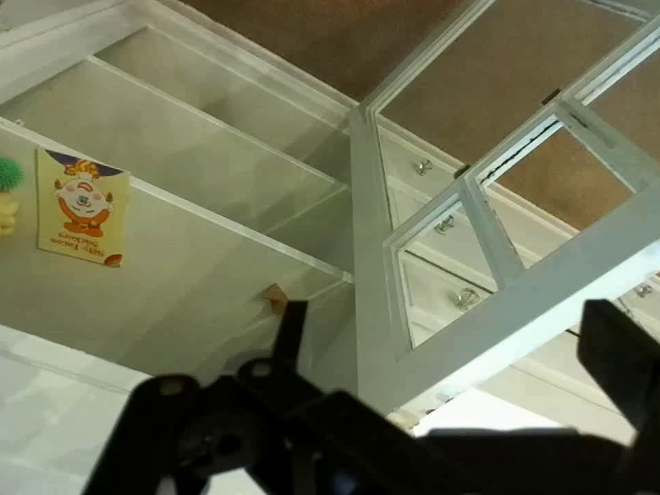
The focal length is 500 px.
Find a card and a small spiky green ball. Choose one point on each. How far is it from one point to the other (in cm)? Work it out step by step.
Card: at (83, 207), depth ≈ 63.2 cm
Small spiky green ball: at (3, 174), depth ≈ 58.8 cm
Difference in the image plane ≈ 7.8 cm
Depth difference = 63.2 - 58.8 = 4.4 cm
Straight-line distance = sqrt(difference in the image plane^2 + depth difference^2) = sqrt(7.8^2 + 4.4^2) = 9.0 cm
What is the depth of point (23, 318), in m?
0.73
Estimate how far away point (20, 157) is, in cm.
59.8
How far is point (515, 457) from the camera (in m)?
0.09
